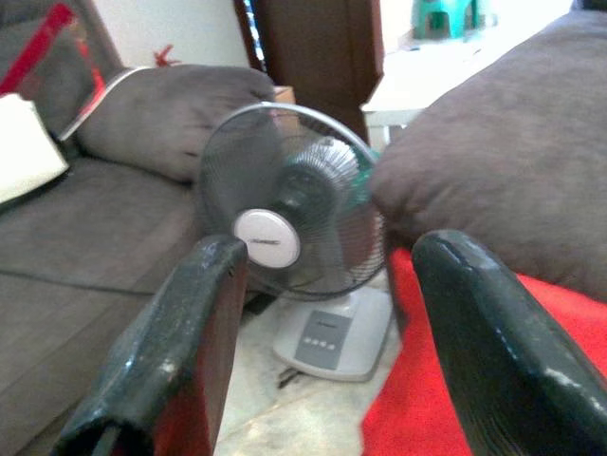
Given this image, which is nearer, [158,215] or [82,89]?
[158,215]

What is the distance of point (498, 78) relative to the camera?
43.5 centimetres

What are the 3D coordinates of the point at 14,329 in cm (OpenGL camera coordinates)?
(-40.8, -14.7, -53.3)

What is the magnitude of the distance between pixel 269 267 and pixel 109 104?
0.573m

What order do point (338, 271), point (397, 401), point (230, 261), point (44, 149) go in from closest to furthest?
point (230, 261)
point (397, 401)
point (338, 271)
point (44, 149)

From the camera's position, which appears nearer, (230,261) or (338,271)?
(230,261)

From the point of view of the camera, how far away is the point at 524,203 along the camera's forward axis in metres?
0.304

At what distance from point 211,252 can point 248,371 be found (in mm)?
859

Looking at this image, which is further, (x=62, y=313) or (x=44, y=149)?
(x=44, y=149)

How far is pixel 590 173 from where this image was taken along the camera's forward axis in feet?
1.016

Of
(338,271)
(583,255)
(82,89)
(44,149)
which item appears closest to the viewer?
(583,255)

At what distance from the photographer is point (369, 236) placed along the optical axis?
0.578m

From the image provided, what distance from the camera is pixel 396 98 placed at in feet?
3.443

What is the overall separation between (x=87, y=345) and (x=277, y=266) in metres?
0.320

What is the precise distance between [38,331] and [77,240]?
14.5cm

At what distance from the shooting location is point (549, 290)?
0.935ft

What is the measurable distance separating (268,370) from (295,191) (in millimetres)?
478

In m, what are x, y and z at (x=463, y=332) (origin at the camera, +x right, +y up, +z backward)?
(0.031, -0.021, -0.076)

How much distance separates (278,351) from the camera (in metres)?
0.847

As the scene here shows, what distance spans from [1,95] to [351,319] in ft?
2.867

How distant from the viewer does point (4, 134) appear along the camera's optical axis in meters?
0.763

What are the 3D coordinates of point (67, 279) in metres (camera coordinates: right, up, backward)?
(-0.362, -0.085, -0.578)

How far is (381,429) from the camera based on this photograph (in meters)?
0.365
